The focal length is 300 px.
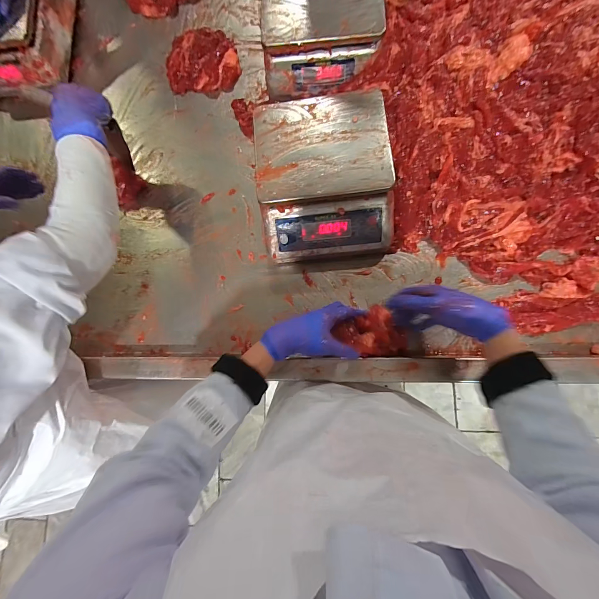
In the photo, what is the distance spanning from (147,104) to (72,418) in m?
0.663

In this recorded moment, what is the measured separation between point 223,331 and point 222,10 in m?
0.740

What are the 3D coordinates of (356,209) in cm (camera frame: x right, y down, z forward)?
(9.6, -15.2, 51.0)

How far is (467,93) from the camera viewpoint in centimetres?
52.3

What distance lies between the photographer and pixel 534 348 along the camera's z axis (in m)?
0.511

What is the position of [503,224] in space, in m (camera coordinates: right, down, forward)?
(0.340, -0.125, 0.505)

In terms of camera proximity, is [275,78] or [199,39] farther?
[199,39]

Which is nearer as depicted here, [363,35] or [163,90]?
[363,35]

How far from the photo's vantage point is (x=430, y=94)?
0.546m

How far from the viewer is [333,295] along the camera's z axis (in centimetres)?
56.6

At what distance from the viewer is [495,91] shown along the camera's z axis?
0.515 m

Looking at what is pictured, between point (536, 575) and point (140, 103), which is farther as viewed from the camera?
point (140, 103)

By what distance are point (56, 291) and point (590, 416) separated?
1.677m

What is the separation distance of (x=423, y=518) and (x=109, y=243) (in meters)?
0.471

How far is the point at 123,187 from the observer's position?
2.036 feet

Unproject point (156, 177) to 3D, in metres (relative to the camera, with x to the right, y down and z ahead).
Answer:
(-0.308, -0.264, 0.653)

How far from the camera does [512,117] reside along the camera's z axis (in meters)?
0.503

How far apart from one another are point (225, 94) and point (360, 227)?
0.452 metres

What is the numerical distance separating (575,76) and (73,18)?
1048 millimetres

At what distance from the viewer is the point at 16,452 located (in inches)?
16.30

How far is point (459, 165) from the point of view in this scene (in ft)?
1.722

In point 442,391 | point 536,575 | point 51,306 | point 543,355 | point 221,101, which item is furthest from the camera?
point 442,391

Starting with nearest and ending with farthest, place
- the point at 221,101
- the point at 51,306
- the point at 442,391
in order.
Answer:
the point at 51,306
the point at 221,101
the point at 442,391
